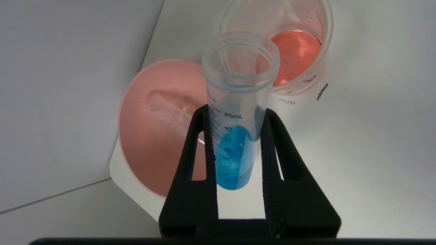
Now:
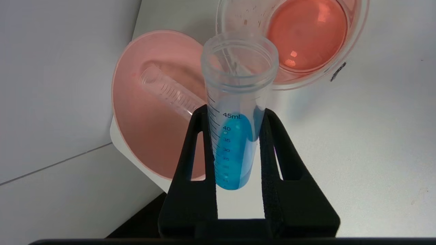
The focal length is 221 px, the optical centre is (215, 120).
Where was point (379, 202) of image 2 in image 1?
[379, 214]
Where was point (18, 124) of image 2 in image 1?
[26, 149]
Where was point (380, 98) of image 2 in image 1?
[361, 112]
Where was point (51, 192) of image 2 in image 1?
[43, 230]
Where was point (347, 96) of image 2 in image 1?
[333, 112]
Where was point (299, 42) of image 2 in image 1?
[285, 69]
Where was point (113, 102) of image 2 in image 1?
[119, 127]
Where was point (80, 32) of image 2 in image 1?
[95, 67]
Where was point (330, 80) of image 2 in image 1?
[316, 99]
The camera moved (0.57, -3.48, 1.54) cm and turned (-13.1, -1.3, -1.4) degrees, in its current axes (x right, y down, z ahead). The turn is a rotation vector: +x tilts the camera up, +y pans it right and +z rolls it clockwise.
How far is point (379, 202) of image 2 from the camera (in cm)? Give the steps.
In image 1: (379, 214)
Lens distortion: small
Corrected for the turn = (379, 214) rotated by (13.1, 1.3, 1.4) degrees = (374, 163)
Shift in y = 163 - 202 = -39 px
Pixels from centre = 163 - 120 = 43 px
Depth = (focal length * move down - pixels from centre * move ahead) / shift = (221 * (-3.48) - 43 * 1.54) / (-39) = (-769.08 - 66.22) / (-39) = -835.3 / (-39) = 21.4 cm
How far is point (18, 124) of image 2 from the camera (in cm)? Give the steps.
In image 1: (26, 149)
Lens distortion: small
Corrected for the turn = (26, 149) rotated by (13.1, 1.3, 1.4) degrees = (35, 94)
Shift in y = 94 - 124 = -30 px
Pixels from centre = 94 - 120 = -26 px
Depth = (focal length * move down - pixels from centre * move ahead) / shift = (221 * (-3.48) - (-26) * 1.54) / (-30) = (-769.08 - (-40.04)) / (-30) = -729.04 / (-30) = 24.3 cm
